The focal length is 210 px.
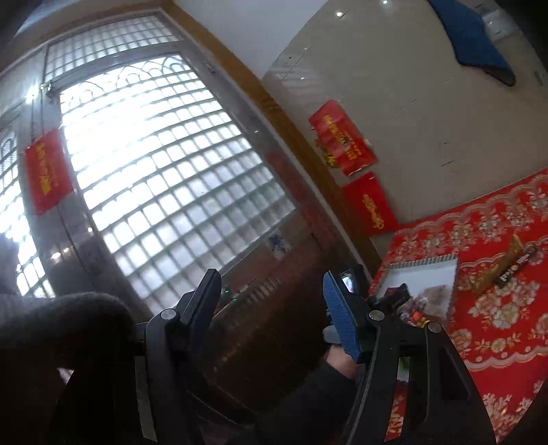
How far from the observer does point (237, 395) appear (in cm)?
49.8

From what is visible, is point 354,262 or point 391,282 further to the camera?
point 354,262

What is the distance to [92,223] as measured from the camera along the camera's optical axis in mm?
429

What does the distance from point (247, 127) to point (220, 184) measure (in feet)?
0.967

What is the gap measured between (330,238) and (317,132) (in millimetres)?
446

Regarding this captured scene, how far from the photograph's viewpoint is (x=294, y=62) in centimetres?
68.0

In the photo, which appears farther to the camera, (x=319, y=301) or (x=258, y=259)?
(x=319, y=301)

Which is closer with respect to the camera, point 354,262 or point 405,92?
point 405,92

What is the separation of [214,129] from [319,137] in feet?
1.400

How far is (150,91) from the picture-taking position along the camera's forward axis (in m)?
0.614

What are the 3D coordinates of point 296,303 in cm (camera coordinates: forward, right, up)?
(68.3, 8.6, -27.2)

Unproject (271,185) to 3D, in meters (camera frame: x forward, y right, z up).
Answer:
(0.769, -0.002, 0.143)

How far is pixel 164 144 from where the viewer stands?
601 millimetres

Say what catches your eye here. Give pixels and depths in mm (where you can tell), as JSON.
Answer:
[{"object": "dark sleeve", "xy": [308, 404]}, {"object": "gold wrapper", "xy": [493, 274]}, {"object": "glass-block window", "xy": [154, 178]}, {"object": "box", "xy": [424, 274], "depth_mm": 434}]

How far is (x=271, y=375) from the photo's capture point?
56.6cm

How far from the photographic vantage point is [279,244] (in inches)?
27.87

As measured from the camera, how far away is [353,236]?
86.7 cm

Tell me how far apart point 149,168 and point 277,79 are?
0.659m
